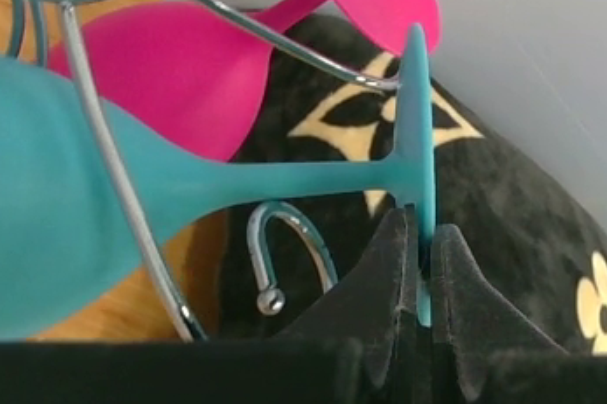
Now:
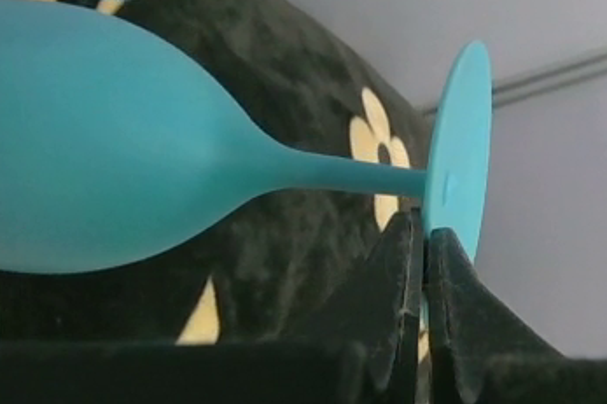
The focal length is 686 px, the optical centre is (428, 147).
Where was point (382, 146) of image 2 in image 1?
[604, 307]
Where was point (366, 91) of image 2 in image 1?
[596, 254]
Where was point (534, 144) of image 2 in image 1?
out of view
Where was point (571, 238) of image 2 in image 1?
out of view
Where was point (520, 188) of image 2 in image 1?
out of view
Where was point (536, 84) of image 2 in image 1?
out of view
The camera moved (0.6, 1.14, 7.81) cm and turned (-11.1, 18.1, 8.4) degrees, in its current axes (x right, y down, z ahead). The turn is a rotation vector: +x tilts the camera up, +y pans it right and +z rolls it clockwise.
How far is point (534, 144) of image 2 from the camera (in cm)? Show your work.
In image 1: out of view, so can't triangulate
Depth by eye ≈ 94.3 cm
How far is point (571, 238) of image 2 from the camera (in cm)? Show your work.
In image 1: out of view, so can't triangulate
Depth by eye ≈ 89.4 cm
